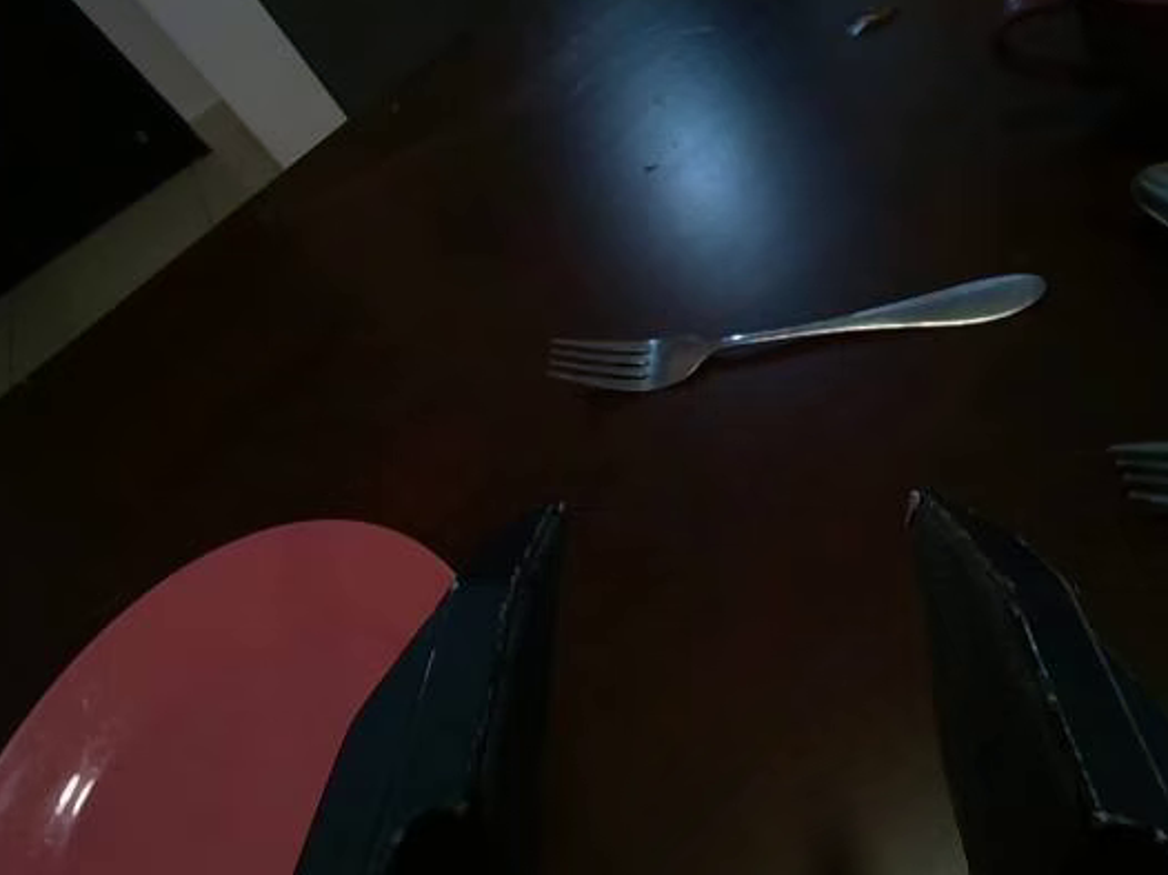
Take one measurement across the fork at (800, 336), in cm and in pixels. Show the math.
True span ≈ 17.2 cm
Opposite edges: (549, 372), (1030, 304)
Span in pixels = sqrt((1030 - 549)^2 + (372 - 304)^2) = 486 px
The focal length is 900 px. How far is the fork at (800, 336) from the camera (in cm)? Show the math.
Depth = focal length * true span / span in pixels = 900 * 17.2 / 486 = 31.9 cm
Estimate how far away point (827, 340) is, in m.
0.30
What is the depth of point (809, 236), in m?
0.34
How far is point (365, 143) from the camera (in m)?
0.53
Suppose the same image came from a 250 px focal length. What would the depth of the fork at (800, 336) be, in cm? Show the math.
Depth = focal length * true span / span in pixels = 250 * 17.2 / 486 = 8.8 cm
